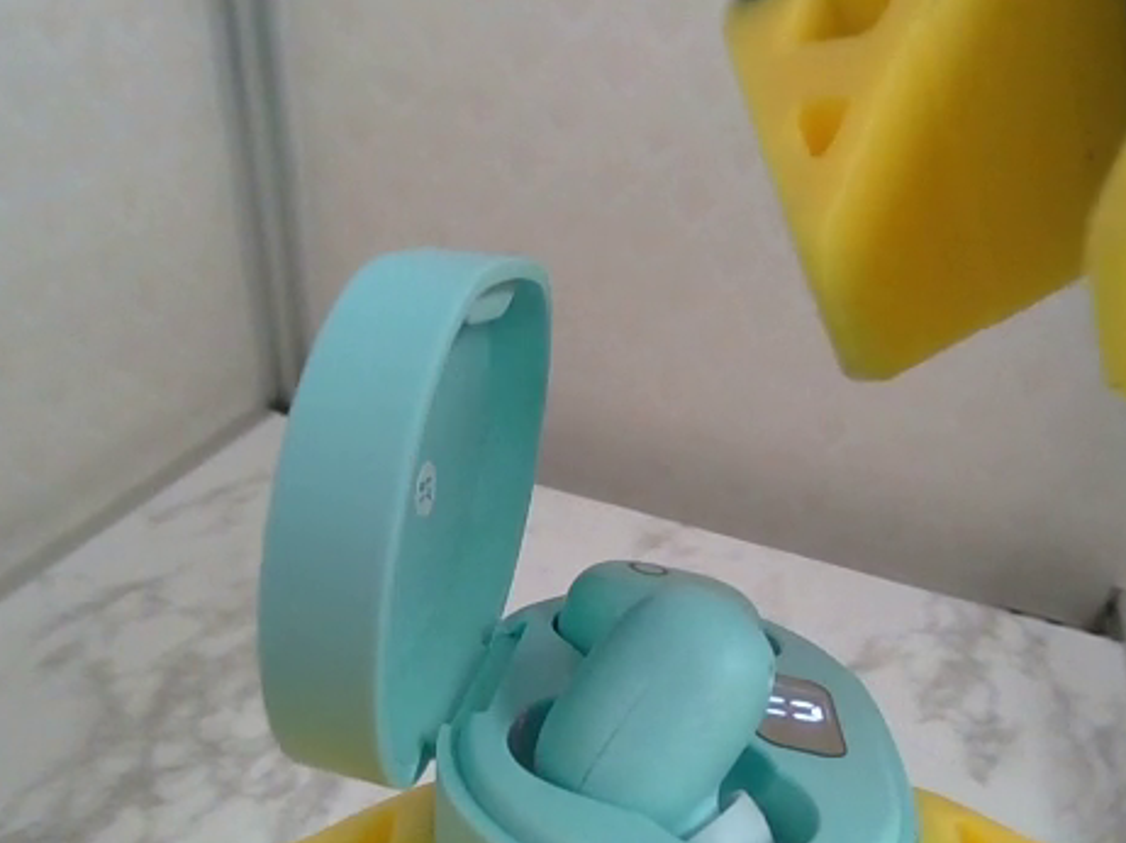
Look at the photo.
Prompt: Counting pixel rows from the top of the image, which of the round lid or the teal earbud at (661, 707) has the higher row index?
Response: The teal earbud.

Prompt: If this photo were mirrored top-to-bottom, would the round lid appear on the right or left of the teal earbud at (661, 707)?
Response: Left.

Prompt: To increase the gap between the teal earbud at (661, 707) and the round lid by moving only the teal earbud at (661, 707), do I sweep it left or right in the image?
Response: Right.

